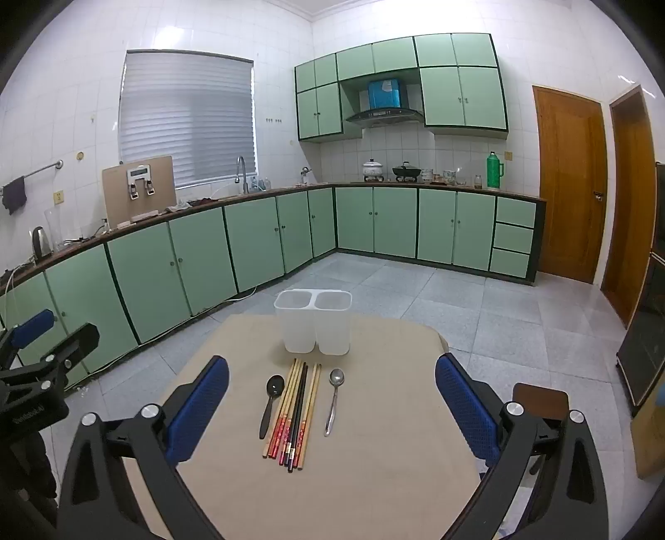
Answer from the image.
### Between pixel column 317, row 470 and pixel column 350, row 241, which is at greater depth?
pixel column 350, row 241

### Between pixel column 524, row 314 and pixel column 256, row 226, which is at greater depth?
pixel column 256, row 226

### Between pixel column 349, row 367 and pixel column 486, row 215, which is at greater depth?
pixel column 486, row 215

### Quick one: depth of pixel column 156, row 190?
~133 cm

